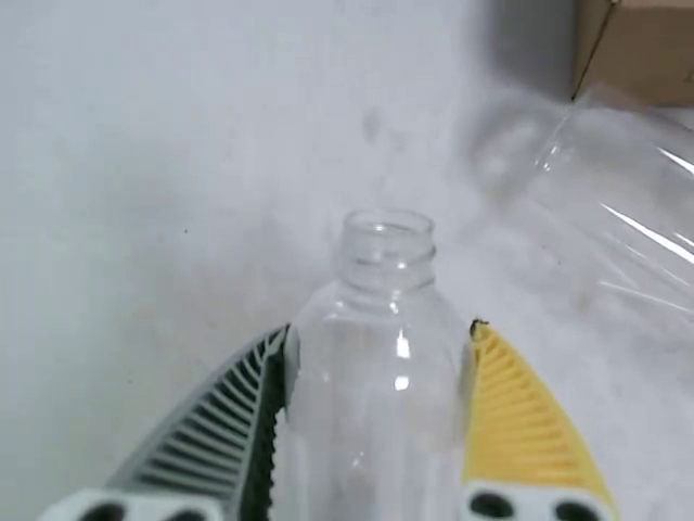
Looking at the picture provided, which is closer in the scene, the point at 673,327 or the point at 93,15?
the point at 673,327

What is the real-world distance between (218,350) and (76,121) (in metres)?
0.139

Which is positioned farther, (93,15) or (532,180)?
(93,15)

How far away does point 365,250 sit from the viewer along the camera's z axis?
0.173 metres

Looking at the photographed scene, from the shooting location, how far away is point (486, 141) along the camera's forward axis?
185mm

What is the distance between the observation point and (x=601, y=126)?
17.6cm

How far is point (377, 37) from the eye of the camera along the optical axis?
208mm

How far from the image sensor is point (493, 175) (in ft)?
0.594

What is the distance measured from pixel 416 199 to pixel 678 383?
0.104 m

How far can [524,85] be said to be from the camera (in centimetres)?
18.7

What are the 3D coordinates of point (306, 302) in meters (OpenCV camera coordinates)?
(-0.016, 0.013, 0.185)

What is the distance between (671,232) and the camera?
0.531 feet

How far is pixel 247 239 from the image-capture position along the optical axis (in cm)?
20.0

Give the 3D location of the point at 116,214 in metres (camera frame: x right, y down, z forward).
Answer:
(-0.104, -0.024, 0.220)

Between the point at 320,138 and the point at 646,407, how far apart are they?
15.1cm

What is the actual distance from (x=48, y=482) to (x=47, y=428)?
0.021 m

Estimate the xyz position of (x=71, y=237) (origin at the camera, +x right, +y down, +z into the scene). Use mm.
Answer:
(-126, -14, 223)

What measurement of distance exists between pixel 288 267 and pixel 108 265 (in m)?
0.084

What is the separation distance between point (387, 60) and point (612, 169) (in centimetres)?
9.7

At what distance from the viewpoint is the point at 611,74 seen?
16.4 cm

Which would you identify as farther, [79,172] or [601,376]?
[79,172]
